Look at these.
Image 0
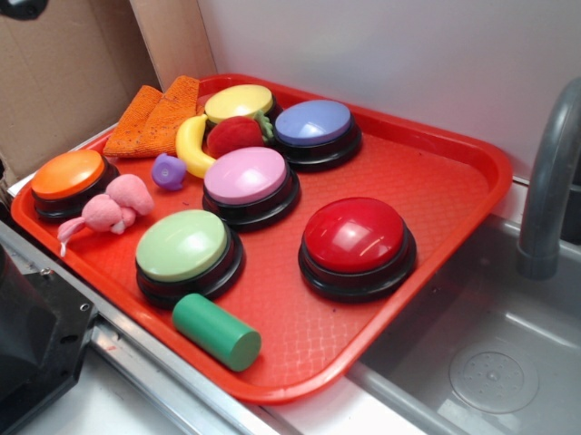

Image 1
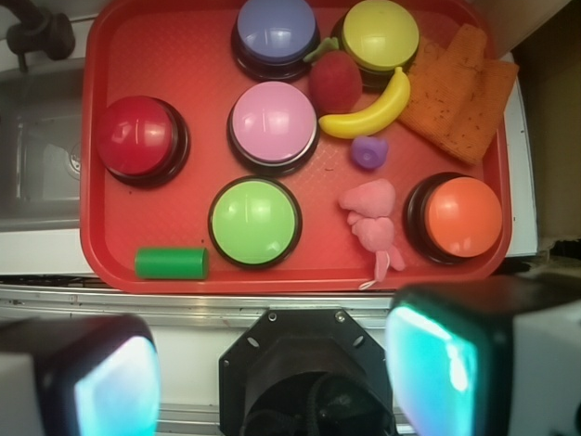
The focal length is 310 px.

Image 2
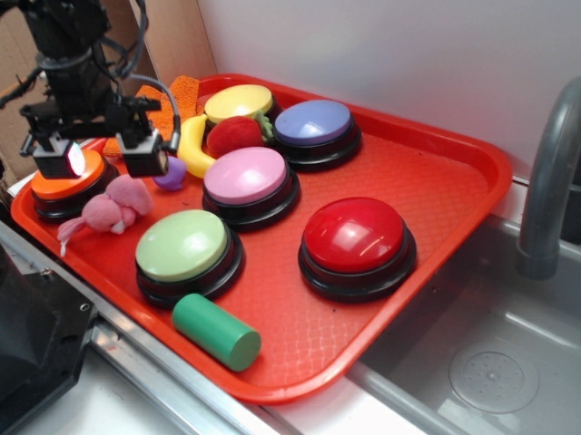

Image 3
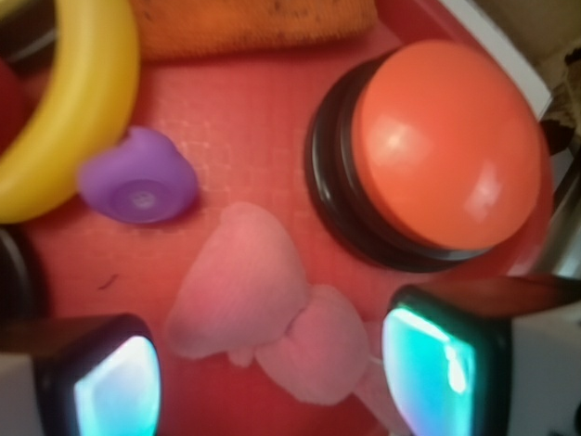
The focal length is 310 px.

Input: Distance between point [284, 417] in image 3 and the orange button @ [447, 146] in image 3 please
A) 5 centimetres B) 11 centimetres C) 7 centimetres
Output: B
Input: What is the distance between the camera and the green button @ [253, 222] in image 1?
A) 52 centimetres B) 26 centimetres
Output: B
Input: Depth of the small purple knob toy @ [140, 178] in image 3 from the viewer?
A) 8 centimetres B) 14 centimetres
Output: A
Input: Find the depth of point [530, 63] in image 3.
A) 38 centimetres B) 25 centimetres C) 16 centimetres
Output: C
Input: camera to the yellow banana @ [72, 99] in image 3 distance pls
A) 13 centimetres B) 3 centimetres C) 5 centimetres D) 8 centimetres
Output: D
